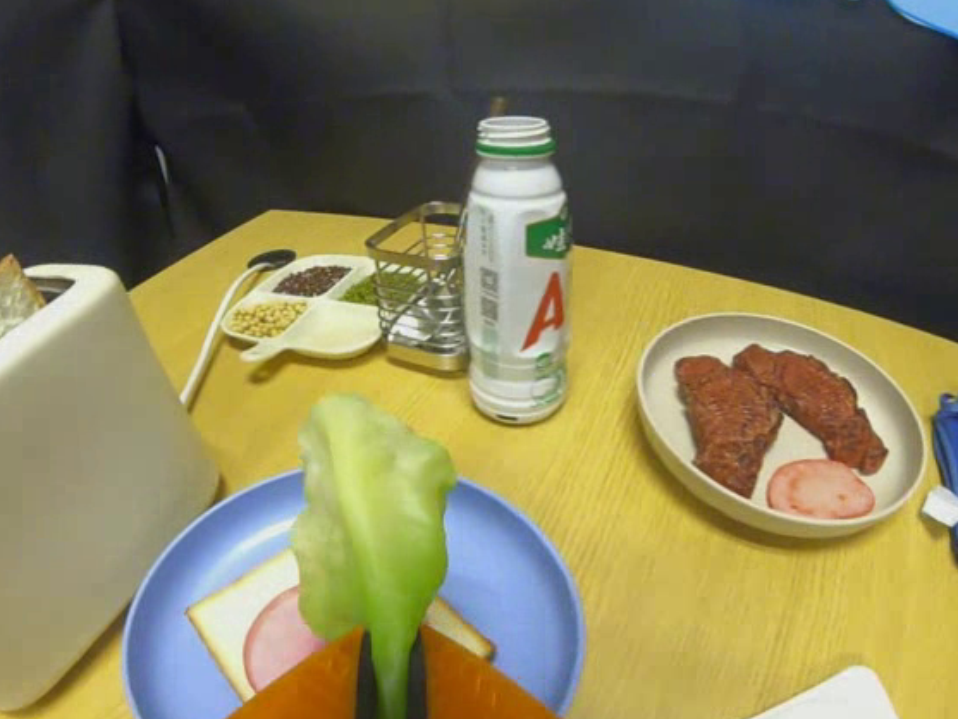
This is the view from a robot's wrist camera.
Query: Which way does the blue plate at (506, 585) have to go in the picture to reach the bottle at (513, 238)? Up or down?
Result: up
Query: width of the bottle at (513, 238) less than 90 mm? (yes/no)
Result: yes
